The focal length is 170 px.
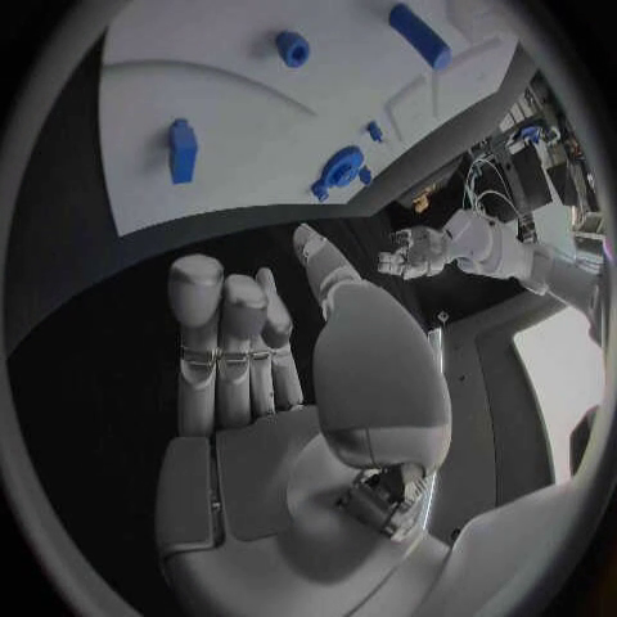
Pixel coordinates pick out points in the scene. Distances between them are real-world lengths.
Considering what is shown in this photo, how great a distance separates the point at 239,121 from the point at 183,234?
0.120 meters

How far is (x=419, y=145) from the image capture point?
24.5cm

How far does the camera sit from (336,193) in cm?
28.3

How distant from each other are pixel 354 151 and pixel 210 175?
0.163m

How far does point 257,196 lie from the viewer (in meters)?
0.177

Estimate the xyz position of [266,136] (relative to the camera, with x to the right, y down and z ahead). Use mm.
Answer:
(-30, -110, 111)

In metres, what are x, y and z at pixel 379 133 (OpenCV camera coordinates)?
(0.085, -0.157, 0.144)

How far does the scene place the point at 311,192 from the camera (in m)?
0.234

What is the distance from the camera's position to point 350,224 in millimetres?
1429

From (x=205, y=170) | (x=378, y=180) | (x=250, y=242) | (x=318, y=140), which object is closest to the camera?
(x=205, y=170)

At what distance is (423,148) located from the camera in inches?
10.23

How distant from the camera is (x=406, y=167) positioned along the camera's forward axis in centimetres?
33.3

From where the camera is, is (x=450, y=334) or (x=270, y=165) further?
(x=450, y=334)

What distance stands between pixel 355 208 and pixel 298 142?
0.370 metres

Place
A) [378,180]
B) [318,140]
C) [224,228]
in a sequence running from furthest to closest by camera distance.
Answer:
[378,180]
[224,228]
[318,140]

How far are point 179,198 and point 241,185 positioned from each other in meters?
0.060

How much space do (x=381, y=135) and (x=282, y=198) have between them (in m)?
0.138

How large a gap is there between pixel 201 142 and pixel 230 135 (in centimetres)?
2.1

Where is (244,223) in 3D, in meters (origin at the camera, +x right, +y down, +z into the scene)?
(-0.082, -0.097, 0.223)

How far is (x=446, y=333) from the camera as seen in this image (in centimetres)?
220.7

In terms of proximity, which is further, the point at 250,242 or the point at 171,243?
the point at 250,242

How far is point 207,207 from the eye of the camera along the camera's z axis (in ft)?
0.472

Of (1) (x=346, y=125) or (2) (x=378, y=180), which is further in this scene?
(2) (x=378, y=180)
